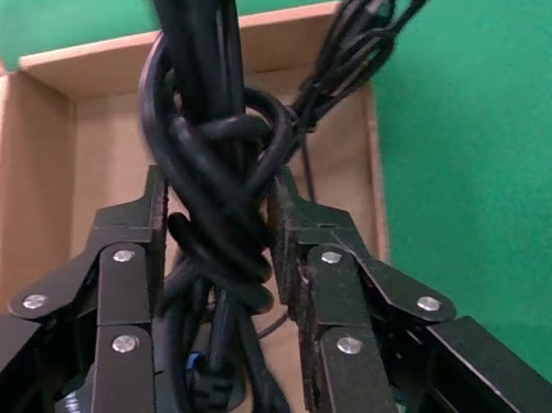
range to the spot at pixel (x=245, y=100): 16.2 centimeters
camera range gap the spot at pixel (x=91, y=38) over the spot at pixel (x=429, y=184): 5.7 centimeters
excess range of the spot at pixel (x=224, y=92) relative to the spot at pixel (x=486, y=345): 4.4 centimeters
